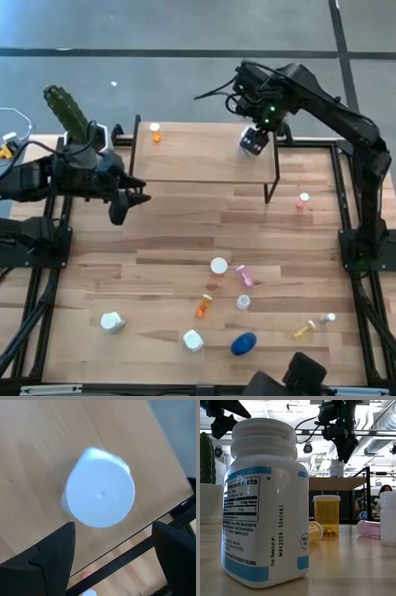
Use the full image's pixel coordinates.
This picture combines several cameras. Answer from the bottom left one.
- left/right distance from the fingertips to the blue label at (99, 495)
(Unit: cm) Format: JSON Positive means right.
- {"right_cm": -1.1}
